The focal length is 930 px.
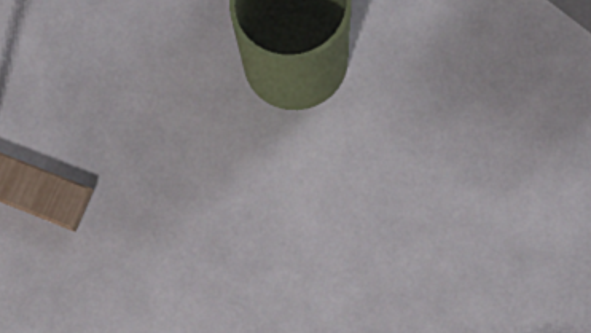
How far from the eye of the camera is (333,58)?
55.3 cm

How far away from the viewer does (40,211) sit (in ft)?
1.940

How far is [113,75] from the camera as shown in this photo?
0.626 meters

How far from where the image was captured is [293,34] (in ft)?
2.047

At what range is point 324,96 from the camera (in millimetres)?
605

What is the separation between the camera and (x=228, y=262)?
59.1cm
